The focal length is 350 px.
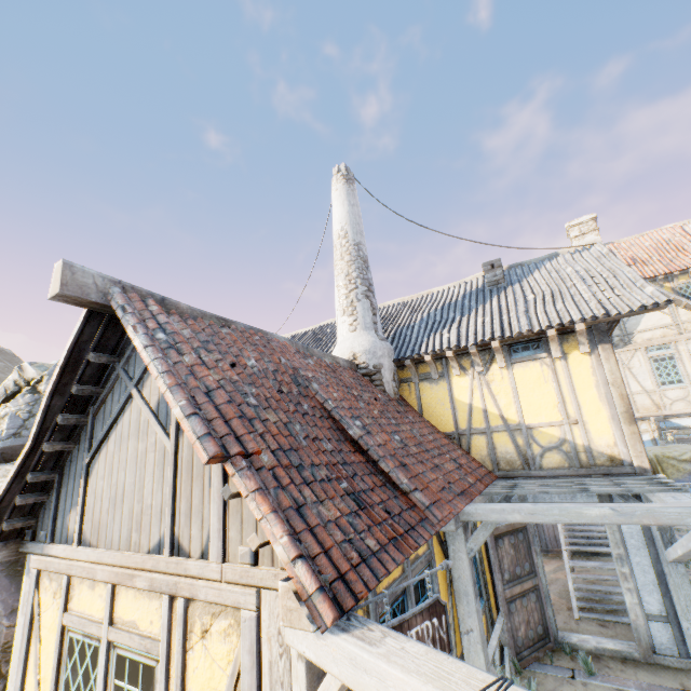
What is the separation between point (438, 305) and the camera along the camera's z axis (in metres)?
10.8

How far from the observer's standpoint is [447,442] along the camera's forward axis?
7.66 meters

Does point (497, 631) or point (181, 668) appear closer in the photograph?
point (181, 668)

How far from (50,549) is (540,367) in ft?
28.1

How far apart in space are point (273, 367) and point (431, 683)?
3706 millimetres

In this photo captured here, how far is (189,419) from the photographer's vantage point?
8.54ft

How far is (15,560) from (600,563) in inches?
505

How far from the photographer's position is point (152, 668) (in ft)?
9.22

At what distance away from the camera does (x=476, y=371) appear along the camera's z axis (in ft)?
26.5

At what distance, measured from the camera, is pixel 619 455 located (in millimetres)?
6512

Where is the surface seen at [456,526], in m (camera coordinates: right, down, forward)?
(1.50, 2.46, 4.70)

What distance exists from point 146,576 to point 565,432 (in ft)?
24.2

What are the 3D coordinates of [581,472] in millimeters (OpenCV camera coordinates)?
(4582, 2464, 6711)

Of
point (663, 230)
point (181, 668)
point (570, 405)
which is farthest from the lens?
point (663, 230)

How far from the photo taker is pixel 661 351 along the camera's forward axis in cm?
1458

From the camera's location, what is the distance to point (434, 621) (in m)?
2.78

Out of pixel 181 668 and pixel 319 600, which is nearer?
pixel 319 600

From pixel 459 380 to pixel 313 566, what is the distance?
6.74m

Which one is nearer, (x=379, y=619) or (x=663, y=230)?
(x=379, y=619)

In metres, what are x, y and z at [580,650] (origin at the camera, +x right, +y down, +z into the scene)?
(3.93, 5.10, 5.78)

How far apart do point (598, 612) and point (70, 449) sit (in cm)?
1042

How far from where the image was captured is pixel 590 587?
7.76 m

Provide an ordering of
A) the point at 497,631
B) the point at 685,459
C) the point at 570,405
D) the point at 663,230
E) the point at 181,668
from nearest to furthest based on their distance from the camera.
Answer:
the point at 181,668 < the point at 497,631 < the point at 570,405 < the point at 685,459 < the point at 663,230
